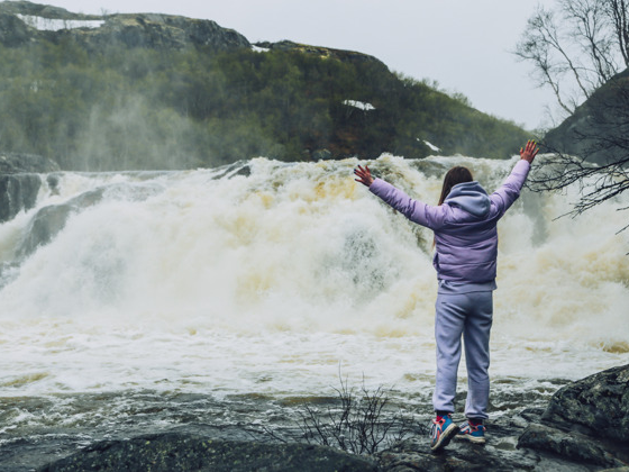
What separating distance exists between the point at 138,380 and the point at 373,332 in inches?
200

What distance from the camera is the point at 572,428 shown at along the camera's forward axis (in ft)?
13.6

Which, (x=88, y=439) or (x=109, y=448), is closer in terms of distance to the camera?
(x=109, y=448)

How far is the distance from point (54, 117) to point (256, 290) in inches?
1580

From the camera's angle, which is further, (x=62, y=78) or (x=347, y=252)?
(x=62, y=78)

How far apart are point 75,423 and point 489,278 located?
4398 millimetres

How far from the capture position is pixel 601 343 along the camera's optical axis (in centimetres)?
978

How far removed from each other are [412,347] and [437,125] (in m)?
47.4

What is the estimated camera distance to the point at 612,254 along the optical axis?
1256 centimetres

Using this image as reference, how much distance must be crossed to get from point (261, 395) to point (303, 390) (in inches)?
21.4

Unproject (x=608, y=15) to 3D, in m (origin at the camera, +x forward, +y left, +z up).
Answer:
(28.01, -14.24, 10.70)

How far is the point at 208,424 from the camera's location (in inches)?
220

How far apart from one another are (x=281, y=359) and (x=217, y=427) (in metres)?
3.78

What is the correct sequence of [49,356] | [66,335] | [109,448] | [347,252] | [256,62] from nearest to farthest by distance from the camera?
1. [109,448]
2. [49,356]
3. [66,335]
4. [347,252]
5. [256,62]

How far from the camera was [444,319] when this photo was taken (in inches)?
143

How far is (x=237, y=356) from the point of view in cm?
939

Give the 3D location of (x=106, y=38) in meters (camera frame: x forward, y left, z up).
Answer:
(68.40, 24.74, 23.42)

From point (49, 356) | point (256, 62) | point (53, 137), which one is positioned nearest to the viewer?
point (49, 356)

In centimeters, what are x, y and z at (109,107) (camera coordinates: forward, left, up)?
(5015, 1785, 1120)

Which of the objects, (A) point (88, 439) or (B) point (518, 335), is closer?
(A) point (88, 439)

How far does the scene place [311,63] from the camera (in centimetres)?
6303

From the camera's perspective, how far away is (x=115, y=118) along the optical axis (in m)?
49.1

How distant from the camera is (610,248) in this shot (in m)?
12.8
